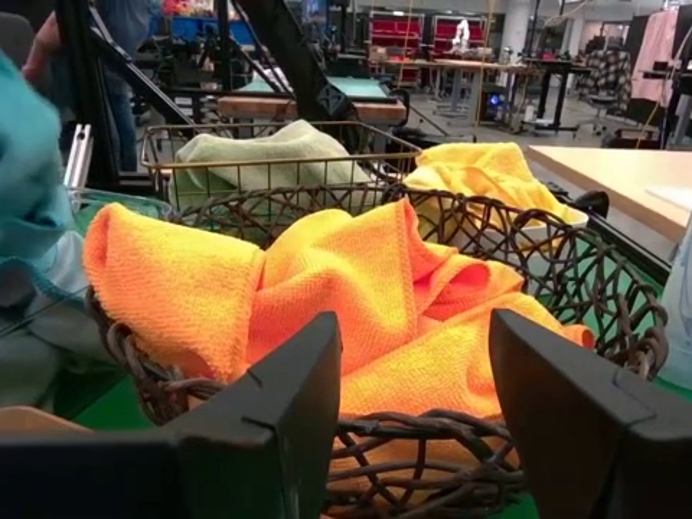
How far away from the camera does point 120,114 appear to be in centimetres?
74.3

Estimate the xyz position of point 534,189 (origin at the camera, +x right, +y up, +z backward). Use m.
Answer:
(0.190, 0.070, -0.460)

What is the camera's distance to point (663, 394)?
6.3 centimetres

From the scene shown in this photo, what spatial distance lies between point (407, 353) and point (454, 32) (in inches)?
198.91

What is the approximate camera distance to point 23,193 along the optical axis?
25.8cm

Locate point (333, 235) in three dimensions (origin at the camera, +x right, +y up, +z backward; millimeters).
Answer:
(-6, 13, -250)

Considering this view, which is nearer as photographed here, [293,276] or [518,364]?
[518,364]

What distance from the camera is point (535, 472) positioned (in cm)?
8.1

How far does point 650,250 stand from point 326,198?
41.6 centimetres

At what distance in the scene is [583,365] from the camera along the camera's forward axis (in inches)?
2.86

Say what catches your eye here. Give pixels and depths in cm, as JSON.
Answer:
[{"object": "dark woven wicker bowl", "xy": [562, 296], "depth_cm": 33.5}]

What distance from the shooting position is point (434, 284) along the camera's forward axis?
244 mm

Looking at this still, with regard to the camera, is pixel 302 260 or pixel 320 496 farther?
pixel 302 260

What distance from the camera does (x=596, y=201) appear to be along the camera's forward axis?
0.732 meters

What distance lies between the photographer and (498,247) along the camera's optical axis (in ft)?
1.272

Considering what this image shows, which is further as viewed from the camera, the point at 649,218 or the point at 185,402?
the point at 649,218

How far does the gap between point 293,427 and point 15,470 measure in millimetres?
37

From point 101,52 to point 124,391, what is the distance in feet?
1.775
